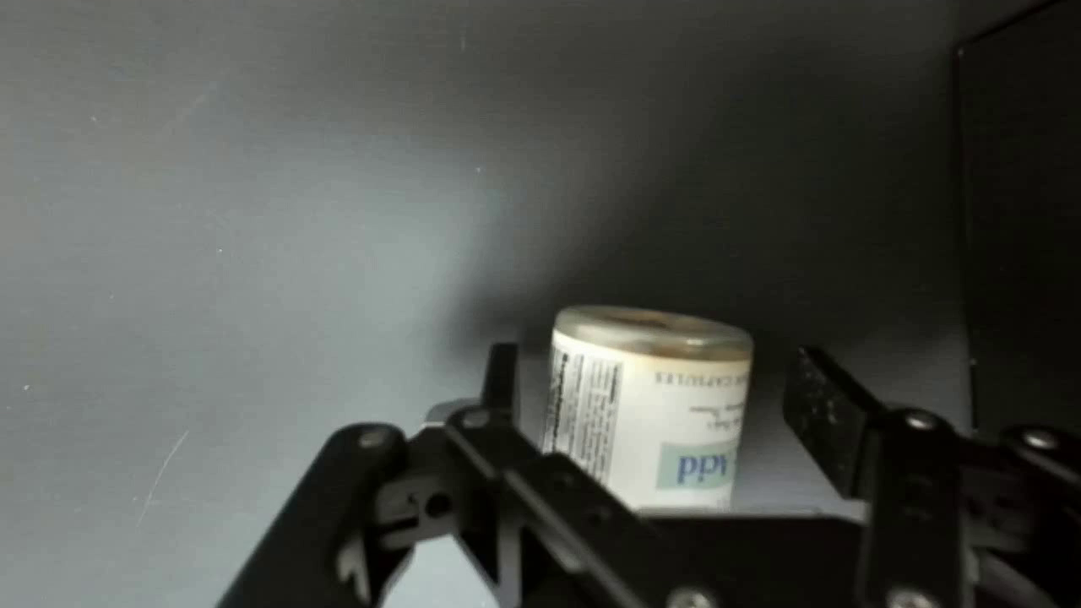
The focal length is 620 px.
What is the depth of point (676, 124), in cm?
17.6
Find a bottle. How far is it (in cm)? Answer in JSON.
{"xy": [651, 421], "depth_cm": 13.5}
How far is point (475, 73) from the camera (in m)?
0.18
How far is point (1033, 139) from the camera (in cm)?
13.9
